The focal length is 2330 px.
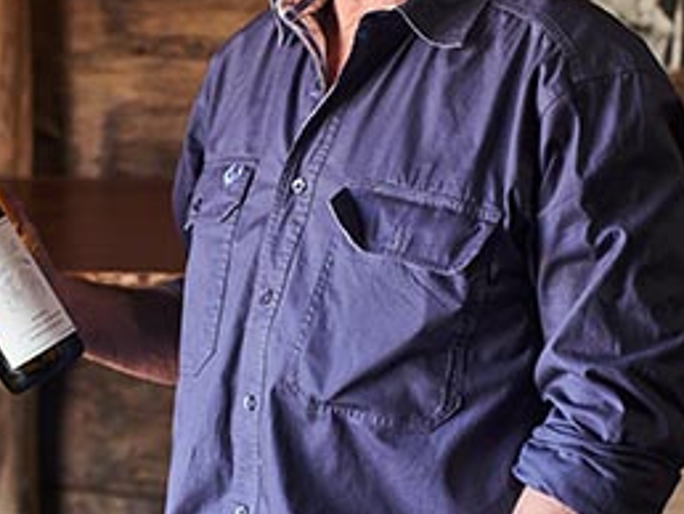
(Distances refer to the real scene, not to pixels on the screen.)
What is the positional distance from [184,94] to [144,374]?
1.40m

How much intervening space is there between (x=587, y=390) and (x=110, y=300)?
0.57m

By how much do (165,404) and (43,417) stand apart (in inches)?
7.3

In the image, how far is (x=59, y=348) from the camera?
6.43ft

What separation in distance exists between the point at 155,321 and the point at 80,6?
1.44 m

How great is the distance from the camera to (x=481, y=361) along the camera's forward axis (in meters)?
1.72

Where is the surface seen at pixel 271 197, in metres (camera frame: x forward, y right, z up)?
(1.80, -0.05, 0.05)

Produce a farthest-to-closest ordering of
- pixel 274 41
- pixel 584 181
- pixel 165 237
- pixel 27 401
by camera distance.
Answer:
pixel 27 401, pixel 165 237, pixel 274 41, pixel 584 181

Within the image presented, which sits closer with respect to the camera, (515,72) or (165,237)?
(515,72)

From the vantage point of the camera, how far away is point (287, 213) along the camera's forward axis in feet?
5.84

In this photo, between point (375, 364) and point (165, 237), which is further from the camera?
point (165, 237)

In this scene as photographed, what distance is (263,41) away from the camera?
6.40ft

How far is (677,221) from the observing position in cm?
167

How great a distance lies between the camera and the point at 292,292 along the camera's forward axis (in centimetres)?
176

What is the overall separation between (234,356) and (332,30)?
0.93 ft

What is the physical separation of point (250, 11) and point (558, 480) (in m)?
1.90

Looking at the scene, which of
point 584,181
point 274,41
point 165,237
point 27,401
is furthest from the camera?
point 27,401

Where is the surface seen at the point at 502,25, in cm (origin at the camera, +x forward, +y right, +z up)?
(173, 12, 17)

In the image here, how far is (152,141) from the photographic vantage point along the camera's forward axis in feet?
11.4

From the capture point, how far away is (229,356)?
1797mm

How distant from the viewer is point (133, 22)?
3.45 metres

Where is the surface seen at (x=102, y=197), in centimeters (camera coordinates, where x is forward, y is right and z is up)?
(317, -33, 8)

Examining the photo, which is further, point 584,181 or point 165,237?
point 165,237
